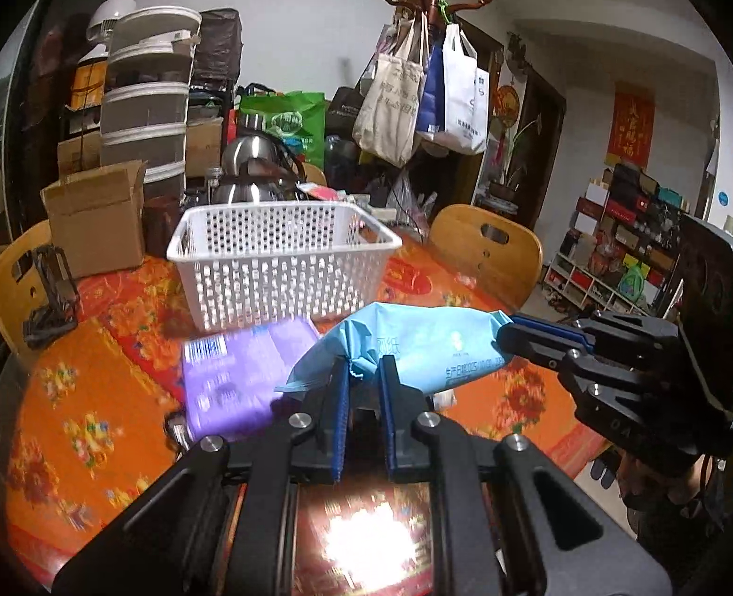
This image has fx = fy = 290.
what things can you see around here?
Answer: i can see a white plastic basket, a purple package, a light blue package, a cardboard box, wooden chairs, hanging tote bags and a table with a floral cover.
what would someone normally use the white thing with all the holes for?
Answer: it's normally used for holding and storing small household items.
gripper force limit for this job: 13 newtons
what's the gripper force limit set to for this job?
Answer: it's set to 13 newtons.
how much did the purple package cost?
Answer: i can't tell what it cost from the photo.
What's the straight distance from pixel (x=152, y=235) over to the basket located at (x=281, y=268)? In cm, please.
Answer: 38.2 cm.
